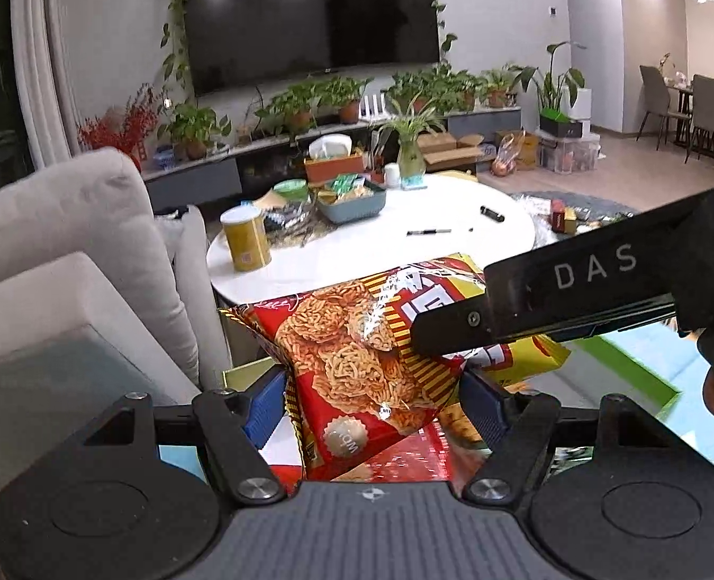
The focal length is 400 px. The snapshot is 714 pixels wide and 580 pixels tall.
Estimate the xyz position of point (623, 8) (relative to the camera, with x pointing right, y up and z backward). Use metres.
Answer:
(2.720, 2.908, -2.606)

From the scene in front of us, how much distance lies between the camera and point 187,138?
6.314 ft

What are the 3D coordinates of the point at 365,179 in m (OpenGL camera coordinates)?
(0.022, 0.294, -1.035)

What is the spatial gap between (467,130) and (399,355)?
8.744ft

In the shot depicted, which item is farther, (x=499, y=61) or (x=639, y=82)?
(x=639, y=82)

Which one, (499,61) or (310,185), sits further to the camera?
(499,61)

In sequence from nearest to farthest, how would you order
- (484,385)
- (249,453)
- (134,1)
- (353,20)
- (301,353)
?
(249,453) < (484,385) < (301,353) < (134,1) < (353,20)

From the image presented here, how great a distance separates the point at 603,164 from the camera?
264.9cm

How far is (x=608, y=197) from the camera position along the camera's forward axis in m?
2.06

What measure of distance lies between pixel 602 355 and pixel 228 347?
60.6cm

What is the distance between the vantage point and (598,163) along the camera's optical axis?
2.67 meters

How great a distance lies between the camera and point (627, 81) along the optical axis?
304.9 centimetres

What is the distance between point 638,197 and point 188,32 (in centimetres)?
291.5

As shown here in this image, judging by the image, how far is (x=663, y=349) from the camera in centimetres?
32.7

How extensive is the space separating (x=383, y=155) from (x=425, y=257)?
563mm

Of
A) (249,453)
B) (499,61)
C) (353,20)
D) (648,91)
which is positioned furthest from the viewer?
(648,91)

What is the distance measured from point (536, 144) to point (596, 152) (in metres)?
0.52

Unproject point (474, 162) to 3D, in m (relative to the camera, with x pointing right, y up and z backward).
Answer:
(0.712, 0.778, -2.260)

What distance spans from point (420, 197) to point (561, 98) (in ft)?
7.83

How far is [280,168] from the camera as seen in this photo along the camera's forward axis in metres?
2.19

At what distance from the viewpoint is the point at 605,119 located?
3.43 meters

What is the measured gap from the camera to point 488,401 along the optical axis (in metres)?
0.11

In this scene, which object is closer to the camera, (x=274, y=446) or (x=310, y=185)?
(x=274, y=446)
